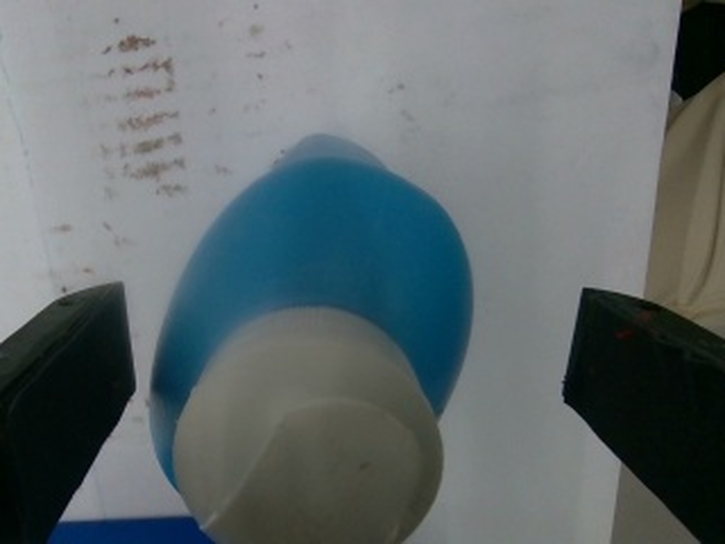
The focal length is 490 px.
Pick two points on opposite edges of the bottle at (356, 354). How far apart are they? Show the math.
Actual span ≈ 5.2 cm
Edges: (168, 317), (459, 375)
Apparent span = √((459 - 168)² + (375 - 317)²) = 297 px
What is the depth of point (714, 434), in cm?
6.5
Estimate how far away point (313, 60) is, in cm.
22.7
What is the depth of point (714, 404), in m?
0.064
